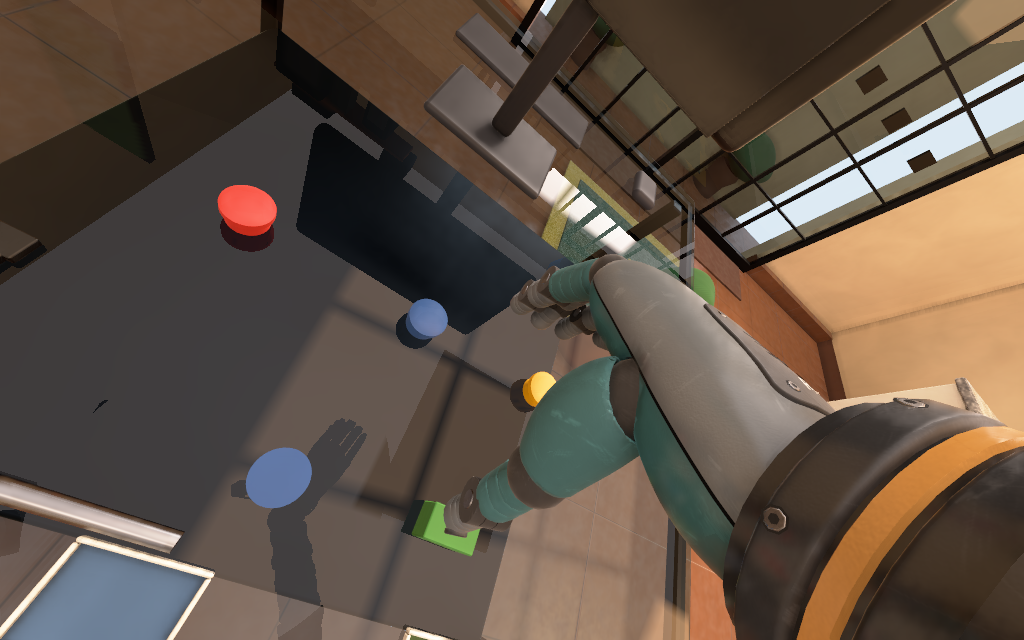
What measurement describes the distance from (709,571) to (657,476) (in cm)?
213.1

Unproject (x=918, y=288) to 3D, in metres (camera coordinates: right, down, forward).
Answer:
(3.300, -0.256, 2.962)

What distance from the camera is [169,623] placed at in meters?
0.28

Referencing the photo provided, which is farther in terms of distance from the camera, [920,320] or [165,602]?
[920,320]

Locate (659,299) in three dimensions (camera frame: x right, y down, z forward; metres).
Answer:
(0.042, -0.006, 0.104)

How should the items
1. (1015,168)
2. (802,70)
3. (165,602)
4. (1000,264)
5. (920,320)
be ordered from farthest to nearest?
(920,320)
(1000,264)
(1015,168)
(802,70)
(165,602)

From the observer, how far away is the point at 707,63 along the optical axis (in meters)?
0.52

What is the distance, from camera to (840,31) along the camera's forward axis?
0.46 meters

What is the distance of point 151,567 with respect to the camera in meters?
0.29

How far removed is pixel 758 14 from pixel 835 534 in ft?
2.13

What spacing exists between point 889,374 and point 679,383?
14.136 feet

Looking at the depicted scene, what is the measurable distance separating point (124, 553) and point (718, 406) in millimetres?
427

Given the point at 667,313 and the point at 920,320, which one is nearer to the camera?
the point at 667,313

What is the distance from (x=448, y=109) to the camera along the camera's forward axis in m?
0.65

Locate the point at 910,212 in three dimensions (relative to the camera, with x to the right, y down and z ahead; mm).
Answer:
(2779, -750, 2545)

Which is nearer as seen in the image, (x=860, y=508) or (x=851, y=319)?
(x=860, y=508)

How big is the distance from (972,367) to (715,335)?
13.833ft

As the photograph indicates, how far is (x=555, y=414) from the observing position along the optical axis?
0.337 ft

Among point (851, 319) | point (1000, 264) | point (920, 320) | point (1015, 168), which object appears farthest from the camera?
point (851, 319)

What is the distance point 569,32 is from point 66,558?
78.1 centimetres

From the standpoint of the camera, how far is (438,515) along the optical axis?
389mm

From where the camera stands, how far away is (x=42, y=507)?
0.859ft

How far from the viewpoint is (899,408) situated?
0.06 m
